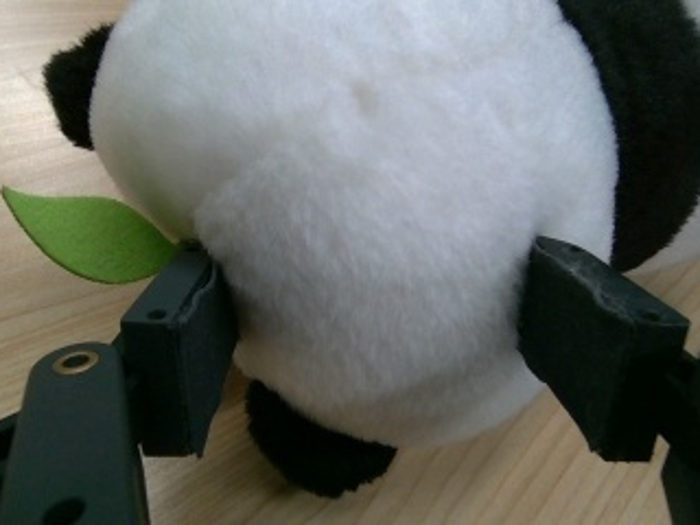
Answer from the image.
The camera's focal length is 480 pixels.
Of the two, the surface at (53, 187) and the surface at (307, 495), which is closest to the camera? the surface at (307, 495)
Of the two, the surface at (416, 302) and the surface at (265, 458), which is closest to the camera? the surface at (416, 302)
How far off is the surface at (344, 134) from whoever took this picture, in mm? about 91 mm
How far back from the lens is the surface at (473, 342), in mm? about 100 mm
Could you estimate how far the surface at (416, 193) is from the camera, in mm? about 92 mm
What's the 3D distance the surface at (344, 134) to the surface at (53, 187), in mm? about 131 mm
